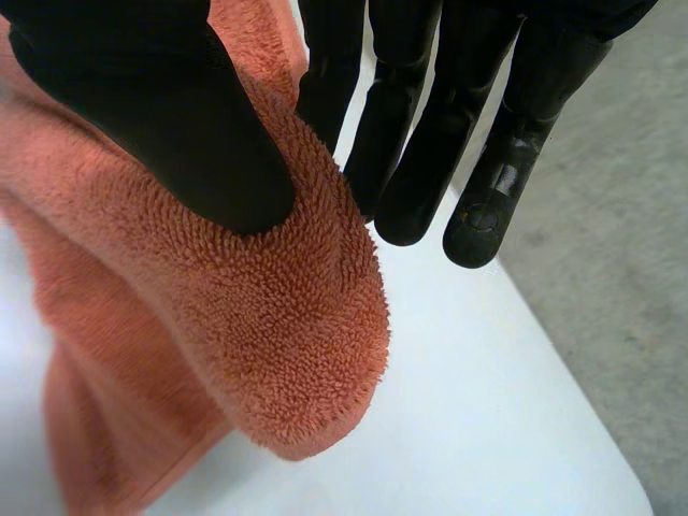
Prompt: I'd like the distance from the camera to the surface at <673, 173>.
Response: 58.1 centimetres

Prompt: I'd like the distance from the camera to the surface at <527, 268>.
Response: 72.3 centimetres

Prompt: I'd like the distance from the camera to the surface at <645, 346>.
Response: 63.0 centimetres

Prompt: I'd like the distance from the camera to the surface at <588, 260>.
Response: 66.2 centimetres

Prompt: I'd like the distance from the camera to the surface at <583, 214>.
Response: 65.7 centimetres

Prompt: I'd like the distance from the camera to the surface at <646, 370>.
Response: 63.4 centimetres

